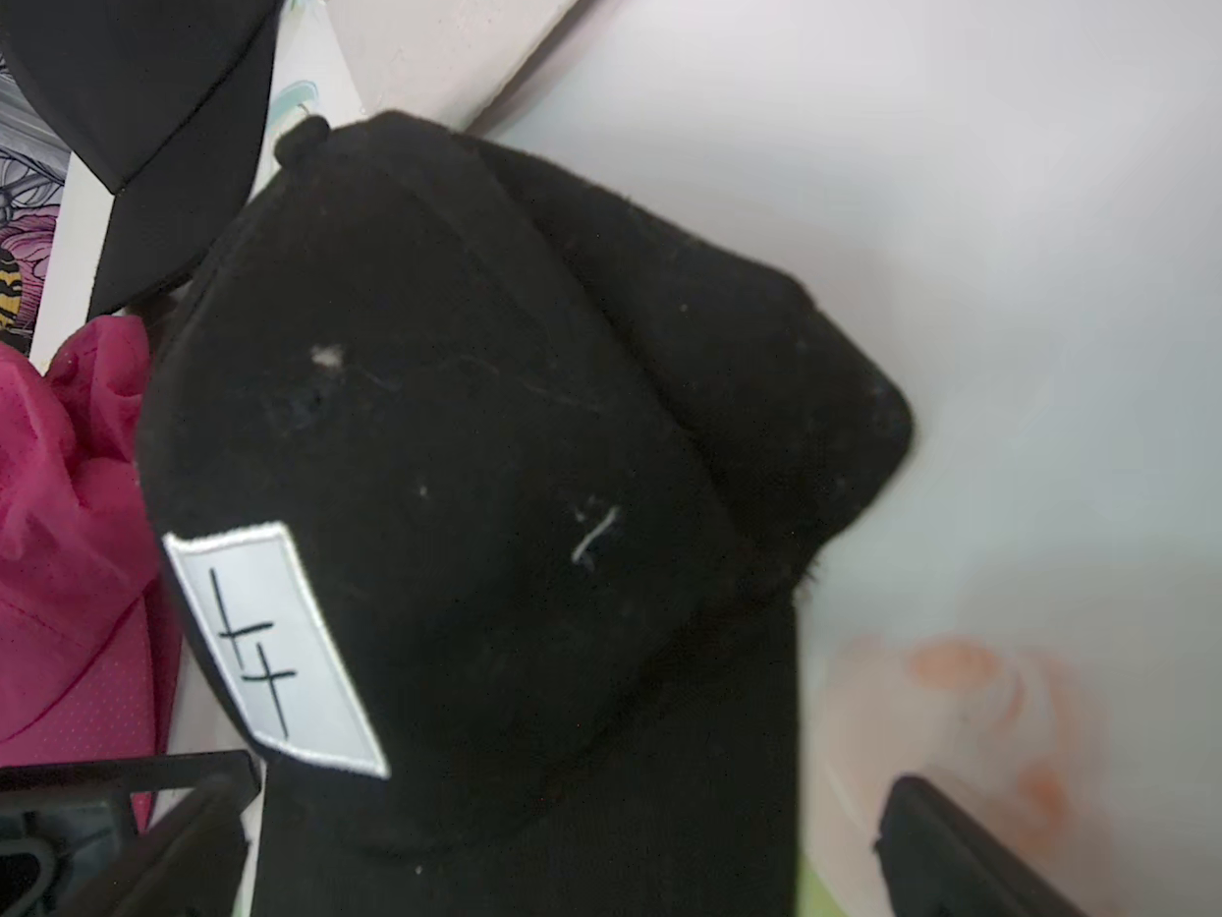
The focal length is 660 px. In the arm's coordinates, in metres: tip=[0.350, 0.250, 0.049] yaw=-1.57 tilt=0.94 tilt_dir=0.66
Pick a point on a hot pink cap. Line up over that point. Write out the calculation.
Hot pink cap: pixel (41, 543)
Where the gripper would land: (666, 764)
Gap right in the picture ≈ -0.237 m
Gap up in the picture ≈ 0.040 m
Picture right, in the arm's axes = (cos(yaw), sin(yaw)) = (cos(-1.57), sin(-1.57)) = (0.001, -1.000)
Picture up, in the arm's axes = (-sin(yaw), cos(yaw)) = (1.000, 0.001)
Move = gap right × picture right + gap up × picture up = -0.237 × (0.001, -1.000) + 0.040 × (1.000, 0.001) = (0.040, 0.237) m
Target = tip + move = (0.350, 0.250) + (0.040, 0.237) = (0.390, 0.487) m
Length of the move = √(0.040² + 0.237²) = 0.240 m
Lined up before moving (within 0.02 m)? 0.240 ≥ 0.02, so no
